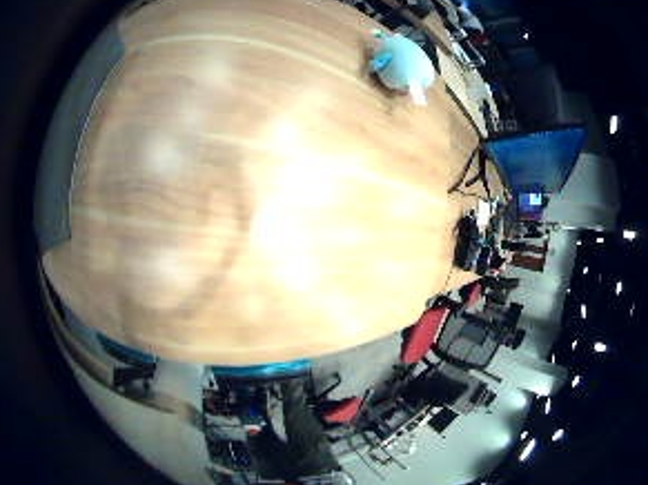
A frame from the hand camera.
In this image, the depth of the spot at pixel [435, 152] is roughly 30.2 centimetres.
Along the optical axis, the spot at pixel [399, 288] is offset behind the spot at pixel [306, 105] by 15.3 centimetres.
The real-world distance between the spot at pixel [413, 174] and the spot at pixel [344, 239] is approximately 19.5 centimetres.
From the lens, the spot at pixel [330, 87] is about 17.9 centimetres away.
